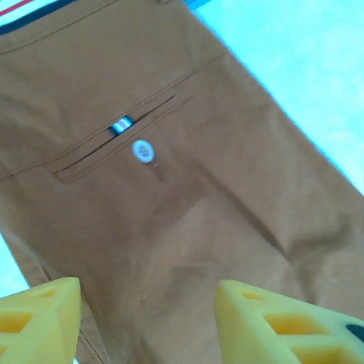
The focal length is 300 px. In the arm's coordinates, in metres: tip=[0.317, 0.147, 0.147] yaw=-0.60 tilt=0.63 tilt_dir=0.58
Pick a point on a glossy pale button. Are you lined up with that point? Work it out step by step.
Glossy pale button: at (144, 151)
Going straight down, the gripper lands at: (103, 255)
Offset right in the picture ≈ 0.029 m
Offset up in the picture ≈ 0.076 m
Picture right, in the arm's axes = (cos(yaw), sin(yaw)) = (cos(-0.60), sin(-0.60)) = (0.825, -0.565)
Picture up, in the arm's axes = (-sin(yaw), cos(yaw)) = (0.565, 0.825)
Move = offset right · picture right + offset up · picture up = 0.029 · (0.825, -0.565) + 0.076 · (0.565, 0.825) = (0.067, 0.046) m
Target = tip + move = (0.317, 0.147) + (0.067, 0.046) = (0.384, 0.193) m
Length of the move = √(0.067² + 0.046²) = 0.081 m
Lined up (within 0.02 m)? 0.081 ≥ 0.02, so no
